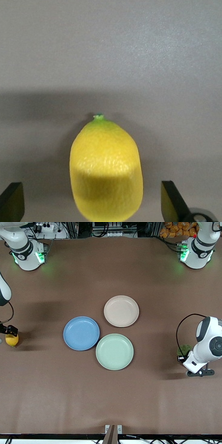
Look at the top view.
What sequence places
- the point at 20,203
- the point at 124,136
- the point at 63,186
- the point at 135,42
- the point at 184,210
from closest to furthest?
the point at 184,210, the point at 20,203, the point at 124,136, the point at 135,42, the point at 63,186

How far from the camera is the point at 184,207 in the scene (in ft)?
0.39

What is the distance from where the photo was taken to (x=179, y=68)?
0.21 meters

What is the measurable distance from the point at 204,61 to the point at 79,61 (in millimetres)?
113

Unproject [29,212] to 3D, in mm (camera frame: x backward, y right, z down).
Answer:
(-235, -81, 100)

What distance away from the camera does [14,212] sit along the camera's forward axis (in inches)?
5.39

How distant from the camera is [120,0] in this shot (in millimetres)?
202

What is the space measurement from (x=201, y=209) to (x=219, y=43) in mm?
159

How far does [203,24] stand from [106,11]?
3.45 inches

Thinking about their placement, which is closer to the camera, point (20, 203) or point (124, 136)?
point (20, 203)

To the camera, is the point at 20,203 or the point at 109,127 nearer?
the point at 20,203

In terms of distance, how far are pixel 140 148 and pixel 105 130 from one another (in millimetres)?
54

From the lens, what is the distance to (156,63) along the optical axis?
8.30 inches

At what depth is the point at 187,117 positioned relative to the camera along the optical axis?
21.8 centimetres

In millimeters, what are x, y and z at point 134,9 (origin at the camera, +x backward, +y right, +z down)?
(-203, 21, -90)

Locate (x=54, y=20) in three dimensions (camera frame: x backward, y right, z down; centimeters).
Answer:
(-20.5, -5.1, -8.2)

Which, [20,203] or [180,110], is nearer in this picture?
[20,203]

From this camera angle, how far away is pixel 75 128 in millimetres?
221

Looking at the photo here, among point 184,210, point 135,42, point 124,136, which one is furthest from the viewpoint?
point 135,42

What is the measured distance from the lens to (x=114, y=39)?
20.8 centimetres

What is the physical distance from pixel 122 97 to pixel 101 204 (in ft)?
0.31

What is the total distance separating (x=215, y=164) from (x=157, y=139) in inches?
2.40

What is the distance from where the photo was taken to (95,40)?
0.682ft
